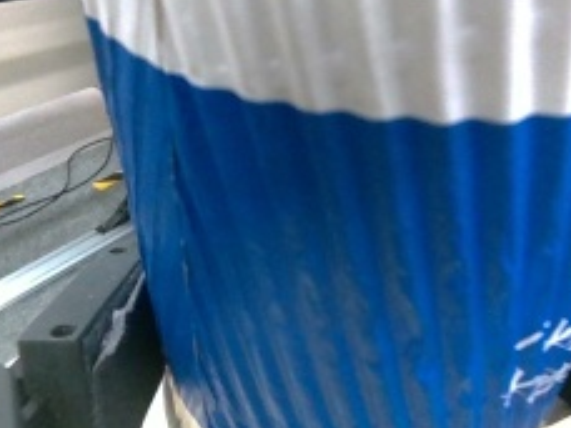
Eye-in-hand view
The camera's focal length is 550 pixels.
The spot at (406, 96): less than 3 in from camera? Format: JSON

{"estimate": true}

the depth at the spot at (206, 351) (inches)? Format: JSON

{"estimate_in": 2.6}

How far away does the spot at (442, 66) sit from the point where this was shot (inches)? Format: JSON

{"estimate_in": 1.6}

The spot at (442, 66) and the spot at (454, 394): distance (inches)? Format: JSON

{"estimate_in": 1.5}

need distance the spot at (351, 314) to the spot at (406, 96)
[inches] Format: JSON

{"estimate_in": 0.9}

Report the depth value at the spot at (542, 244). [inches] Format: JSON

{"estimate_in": 2.0}

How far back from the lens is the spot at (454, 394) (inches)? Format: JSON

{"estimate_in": 2.3}

